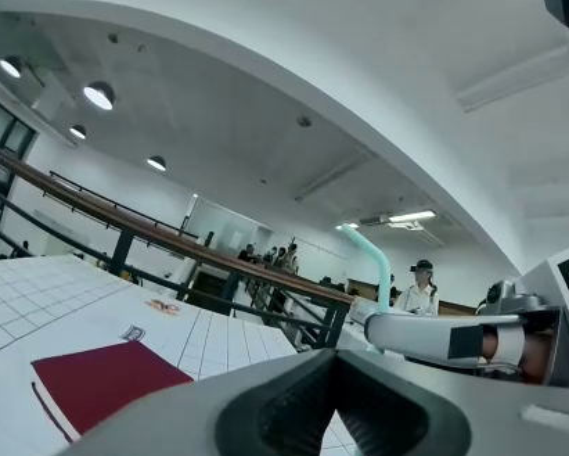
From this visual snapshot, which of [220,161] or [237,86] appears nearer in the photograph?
[237,86]

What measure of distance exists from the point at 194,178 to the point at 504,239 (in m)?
6.44

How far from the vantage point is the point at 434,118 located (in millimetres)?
1567

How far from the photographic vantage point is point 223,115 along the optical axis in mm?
4173

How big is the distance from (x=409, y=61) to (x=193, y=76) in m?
3.50

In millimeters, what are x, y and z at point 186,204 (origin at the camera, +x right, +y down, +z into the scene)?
(-2705, -665, 5722)

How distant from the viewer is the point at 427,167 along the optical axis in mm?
1433

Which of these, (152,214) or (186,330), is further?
(152,214)

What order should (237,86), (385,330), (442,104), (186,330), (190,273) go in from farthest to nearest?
(190,273)
(237,86)
(442,104)
(186,330)
(385,330)

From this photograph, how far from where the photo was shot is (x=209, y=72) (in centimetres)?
315.3

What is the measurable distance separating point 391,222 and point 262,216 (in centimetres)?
322.2

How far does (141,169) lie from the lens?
5471mm

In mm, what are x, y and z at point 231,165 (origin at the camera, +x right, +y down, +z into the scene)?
(-1422, -1659, 5614)

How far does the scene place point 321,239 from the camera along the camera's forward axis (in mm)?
5383

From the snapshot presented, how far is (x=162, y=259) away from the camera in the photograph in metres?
5.53

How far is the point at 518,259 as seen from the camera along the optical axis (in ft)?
6.29

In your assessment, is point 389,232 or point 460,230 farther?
point 389,232

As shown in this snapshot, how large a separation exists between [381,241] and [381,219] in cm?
156.4

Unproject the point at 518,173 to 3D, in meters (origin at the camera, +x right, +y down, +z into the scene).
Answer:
(3.345, -0.932, 1.877)

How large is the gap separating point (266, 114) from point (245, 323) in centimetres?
377.6

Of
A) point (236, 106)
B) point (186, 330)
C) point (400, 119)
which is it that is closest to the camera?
point (186, 330)

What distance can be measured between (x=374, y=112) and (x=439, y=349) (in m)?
1.63

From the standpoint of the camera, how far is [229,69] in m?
2.99
